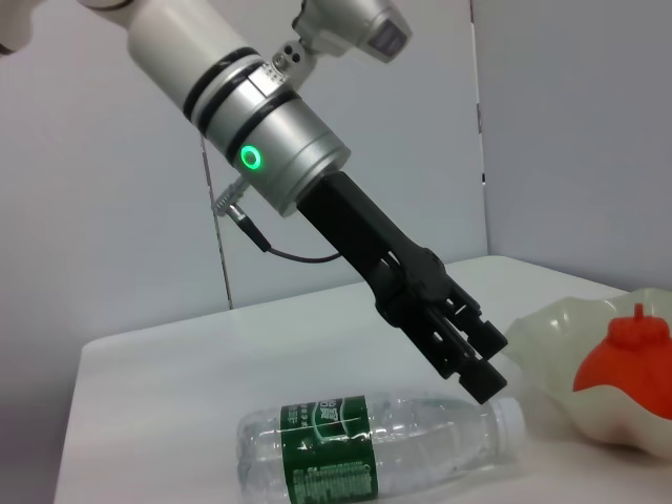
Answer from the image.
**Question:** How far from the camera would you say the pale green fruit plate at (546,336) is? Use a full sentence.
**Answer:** From the viewpoint of this photo, the pale green fruit plate at (546,336) is 515 millimetres away.

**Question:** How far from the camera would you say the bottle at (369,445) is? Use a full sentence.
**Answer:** From the viewpoint of this photo, the bottle at (369,445) is 381 millimetres away.

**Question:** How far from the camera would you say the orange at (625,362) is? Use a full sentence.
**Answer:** From the viewpoint of this photo, the orange at (625,362) is 412 millimetres away.

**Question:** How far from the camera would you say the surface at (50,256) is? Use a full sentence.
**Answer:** From the viewpoint of this photo, the surface at (50,256) is 789 millimetres away.

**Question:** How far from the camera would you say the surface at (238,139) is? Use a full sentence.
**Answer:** From the viewpoint of this photo, the surface at (238,139) is 377 millimetres away.

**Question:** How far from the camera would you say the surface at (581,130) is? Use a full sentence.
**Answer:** From the viewpoint of this photo, the surface at (581,130) is 762 millimetres away.

